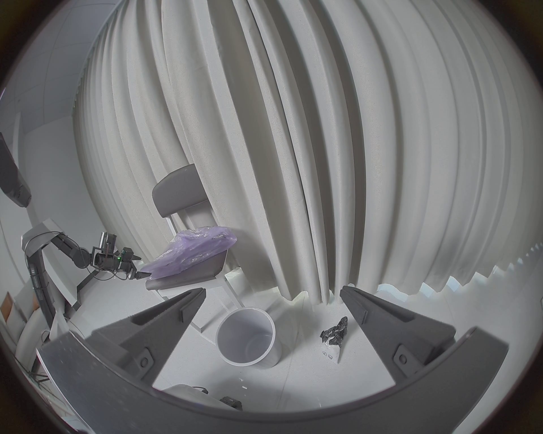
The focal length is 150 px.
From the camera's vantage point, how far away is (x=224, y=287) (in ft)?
1.70

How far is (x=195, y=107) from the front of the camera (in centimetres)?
41.1

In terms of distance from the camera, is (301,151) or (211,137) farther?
(211,137)

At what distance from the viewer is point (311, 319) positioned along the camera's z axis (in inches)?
24.43

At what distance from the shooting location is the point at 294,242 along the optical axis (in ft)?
2.05

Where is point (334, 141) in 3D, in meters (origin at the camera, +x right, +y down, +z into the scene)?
(0.161, -0.195, 0.326)

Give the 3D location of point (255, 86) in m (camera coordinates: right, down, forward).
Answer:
(-0.048, -0.399, 0.349)

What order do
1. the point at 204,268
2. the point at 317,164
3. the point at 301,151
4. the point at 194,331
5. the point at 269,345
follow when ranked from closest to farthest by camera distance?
the point at 301,151 → the point at 317,164 → the point at 204,268 → the point at 269,345 → the point at 194,331

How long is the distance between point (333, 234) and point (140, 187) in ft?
3.66

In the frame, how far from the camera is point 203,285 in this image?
49.4 centimetres

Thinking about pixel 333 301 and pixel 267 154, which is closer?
pixel 267 154

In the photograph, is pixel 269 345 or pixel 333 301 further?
pixel 333 301

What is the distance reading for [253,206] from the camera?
57.8 centimetres

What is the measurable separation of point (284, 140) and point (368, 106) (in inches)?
9.93

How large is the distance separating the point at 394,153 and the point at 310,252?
418 millimetres

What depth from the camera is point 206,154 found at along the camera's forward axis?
1.614ft

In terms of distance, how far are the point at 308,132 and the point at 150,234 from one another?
1.25 meters

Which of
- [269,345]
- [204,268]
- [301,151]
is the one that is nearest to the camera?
[301,151]

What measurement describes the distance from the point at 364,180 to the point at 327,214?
0.556 ft

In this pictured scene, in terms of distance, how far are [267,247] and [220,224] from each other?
230 mm

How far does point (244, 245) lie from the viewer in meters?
0.68

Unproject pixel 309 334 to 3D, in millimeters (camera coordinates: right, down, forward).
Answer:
(178, 542, 555)

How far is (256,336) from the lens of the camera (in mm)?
590
